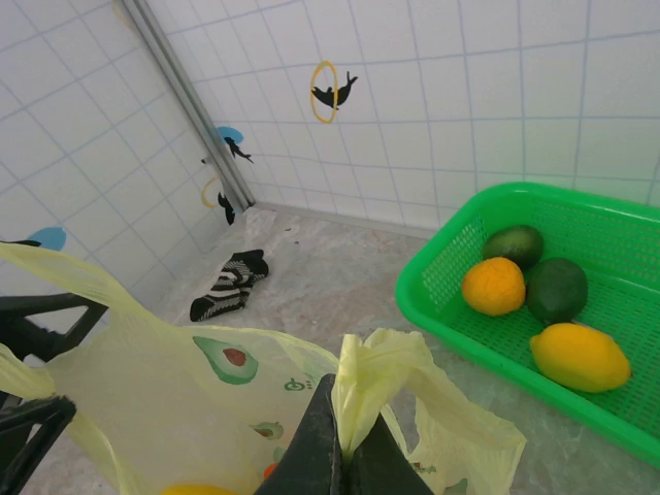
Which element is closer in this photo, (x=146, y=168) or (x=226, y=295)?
(x=226, y=295)

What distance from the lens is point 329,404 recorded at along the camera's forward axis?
0.076m

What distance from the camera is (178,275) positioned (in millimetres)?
815

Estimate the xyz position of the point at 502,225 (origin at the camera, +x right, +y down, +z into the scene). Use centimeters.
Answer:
(23.6, -3.2, 56.3)

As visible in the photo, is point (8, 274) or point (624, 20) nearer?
point (624, 20)

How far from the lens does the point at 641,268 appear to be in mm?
469

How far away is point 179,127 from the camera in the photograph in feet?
2.689

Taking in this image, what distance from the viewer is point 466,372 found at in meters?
0.479

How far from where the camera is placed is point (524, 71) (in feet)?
1.476

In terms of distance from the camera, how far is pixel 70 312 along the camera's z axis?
0.723 m

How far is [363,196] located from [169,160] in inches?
15.86

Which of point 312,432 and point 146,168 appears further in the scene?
point 146,168

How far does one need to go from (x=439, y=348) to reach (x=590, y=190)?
0.274 meters

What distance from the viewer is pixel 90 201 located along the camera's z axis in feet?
2.335

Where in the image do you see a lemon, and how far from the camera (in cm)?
(580, 357), 38.8 cm

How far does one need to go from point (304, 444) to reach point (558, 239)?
559 mm

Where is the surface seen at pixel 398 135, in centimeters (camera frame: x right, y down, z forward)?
(9.8, -17.0, 60.8)

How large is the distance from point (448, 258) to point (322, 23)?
14.16 inches
